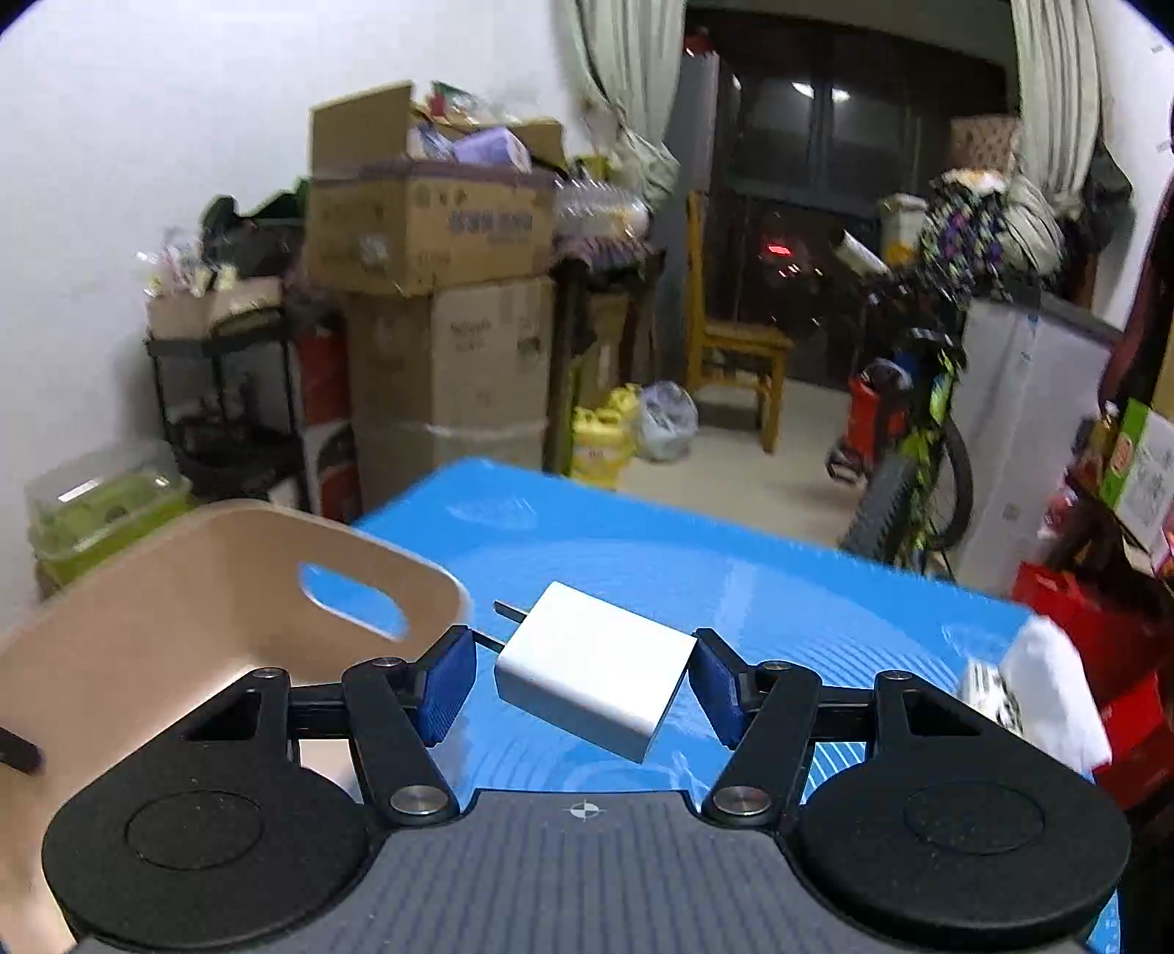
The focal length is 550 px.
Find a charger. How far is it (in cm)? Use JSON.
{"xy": [594, 679], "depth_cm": 11.8}
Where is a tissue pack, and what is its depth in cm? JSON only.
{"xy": [1034, 690], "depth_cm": 23.8}
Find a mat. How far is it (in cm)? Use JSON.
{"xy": [734, 572], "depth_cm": 48.3}
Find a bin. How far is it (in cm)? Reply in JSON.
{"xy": [147, 645], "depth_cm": 24.1}
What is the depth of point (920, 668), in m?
0.371
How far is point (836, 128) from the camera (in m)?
2.200
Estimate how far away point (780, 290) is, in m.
2.800
